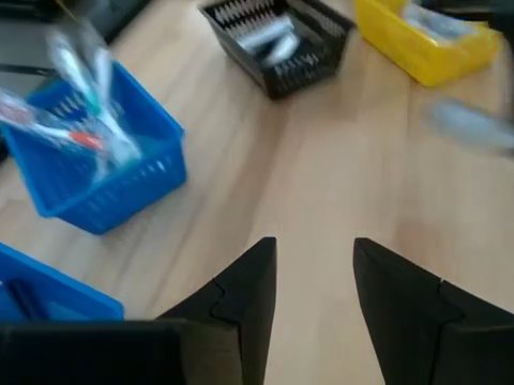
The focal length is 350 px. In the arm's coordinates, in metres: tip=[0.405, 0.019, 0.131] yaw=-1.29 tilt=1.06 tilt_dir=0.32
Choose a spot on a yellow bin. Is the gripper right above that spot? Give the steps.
Yellow bin: pixel (427, 42)
Going straight down, the gripper lands at: (321, 369)
Offset right in the image ≈ 0.113 m
Offset up in the image ≈ 0.244 m
Image right, in the arm's axes = (cos(yaw), sin(yaw)) = (cos(-1.29), sin(-1.29)) = (0.277, -0.961)
Image up, in the arm's axes = (-sin(yaw), cos(yaw)) = (0.961, 0.277)
Move = offset right · image right + offset up · image up = 0.113 · (0.277, -0.961) + 0.244 · (0.961, 0.277) = (0.266, -0.041) m
Goal = tip + move = (0.405, 0.019) + (0.266, -0.041) = (0.671, -0.022) m
Length of the move = √(0.266² + (-0.041)²) = 0.269 m
Lined up (within 0.02 m)? 0.269 ≥ 0.02, so no
